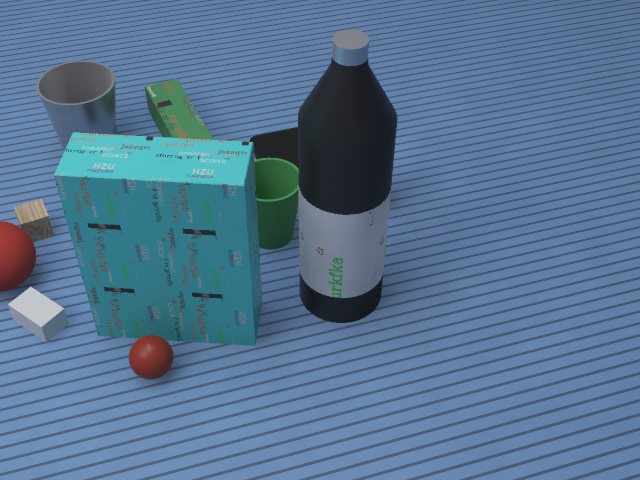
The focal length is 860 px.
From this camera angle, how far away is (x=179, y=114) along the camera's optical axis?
1.071 m

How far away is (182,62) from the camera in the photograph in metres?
1.225

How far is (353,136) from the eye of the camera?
722mm

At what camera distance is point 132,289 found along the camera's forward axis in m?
0.818

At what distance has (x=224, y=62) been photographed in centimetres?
122.6

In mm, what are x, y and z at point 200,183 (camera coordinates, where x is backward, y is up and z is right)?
(-715, 47, -100)

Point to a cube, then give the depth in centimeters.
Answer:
[34, 220], 94.8 centimeters

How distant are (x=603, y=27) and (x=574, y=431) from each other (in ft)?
2.411

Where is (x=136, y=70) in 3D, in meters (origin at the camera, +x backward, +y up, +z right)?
(-1.209, 0.239, -0.259)

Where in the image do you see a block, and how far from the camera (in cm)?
[38, 314], 86.2 cm

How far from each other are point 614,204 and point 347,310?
1.223 feet

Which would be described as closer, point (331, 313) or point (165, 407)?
point (165, 407)

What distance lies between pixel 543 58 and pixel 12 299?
0.799m

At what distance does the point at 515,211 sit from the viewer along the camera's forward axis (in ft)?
3.321

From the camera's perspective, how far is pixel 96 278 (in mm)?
811

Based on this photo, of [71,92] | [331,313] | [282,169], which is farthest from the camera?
[71,92]

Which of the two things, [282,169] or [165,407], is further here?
[282,169]

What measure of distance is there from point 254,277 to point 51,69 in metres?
0.414

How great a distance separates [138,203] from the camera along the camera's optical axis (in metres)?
0.737
